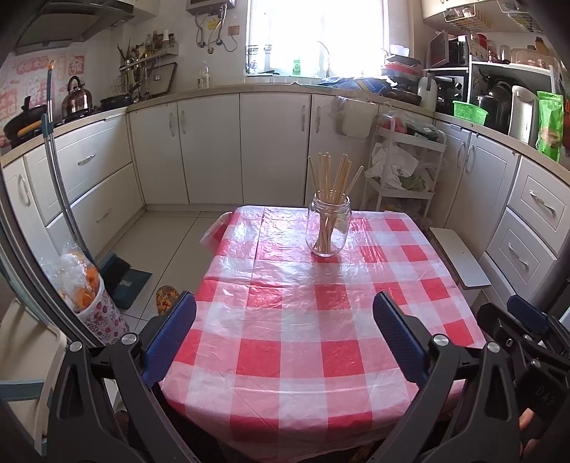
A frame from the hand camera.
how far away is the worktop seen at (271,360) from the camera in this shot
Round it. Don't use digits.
Twenty-five centimetres
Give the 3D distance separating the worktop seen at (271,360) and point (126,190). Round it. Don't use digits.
One hundred thirty-nine centimetres
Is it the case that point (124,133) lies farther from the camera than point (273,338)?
Yep
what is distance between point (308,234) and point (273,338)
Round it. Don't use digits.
Twenty-two centimetres
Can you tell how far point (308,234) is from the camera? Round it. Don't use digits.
Forty-four centimetres
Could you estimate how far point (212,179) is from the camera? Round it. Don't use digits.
One hundred twenty-six centimetres
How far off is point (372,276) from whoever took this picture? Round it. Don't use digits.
Thirty-nine centimetres
